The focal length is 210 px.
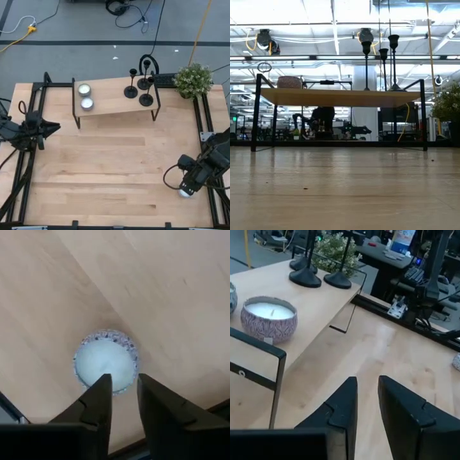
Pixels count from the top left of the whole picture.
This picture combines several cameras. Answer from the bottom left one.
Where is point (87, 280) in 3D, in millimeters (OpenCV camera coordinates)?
(-26, -62, 195)

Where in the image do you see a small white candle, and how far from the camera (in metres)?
(105,363), 0.187 metres

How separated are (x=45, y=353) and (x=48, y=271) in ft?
0.294

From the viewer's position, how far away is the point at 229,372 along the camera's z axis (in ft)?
0.686

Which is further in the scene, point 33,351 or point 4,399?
point 4,399

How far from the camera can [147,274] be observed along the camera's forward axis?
0.186m

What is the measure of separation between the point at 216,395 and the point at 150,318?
0.352ft

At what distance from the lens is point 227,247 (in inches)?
6.74

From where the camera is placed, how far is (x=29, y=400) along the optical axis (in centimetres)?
25.8

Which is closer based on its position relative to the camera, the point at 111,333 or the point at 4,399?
the point at 111,333

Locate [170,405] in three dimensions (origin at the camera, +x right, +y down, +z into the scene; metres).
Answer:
(0.019, 0.020, 0.070)

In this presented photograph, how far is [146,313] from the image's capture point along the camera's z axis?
19.9 cm

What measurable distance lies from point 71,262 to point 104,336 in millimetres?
77

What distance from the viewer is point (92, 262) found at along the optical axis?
0.189 m

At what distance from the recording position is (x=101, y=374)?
192mm

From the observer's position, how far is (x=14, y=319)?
8.67 inches

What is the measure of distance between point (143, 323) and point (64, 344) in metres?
0.088

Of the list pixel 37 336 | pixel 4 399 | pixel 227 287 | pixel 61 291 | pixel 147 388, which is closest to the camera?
pixel 147 388
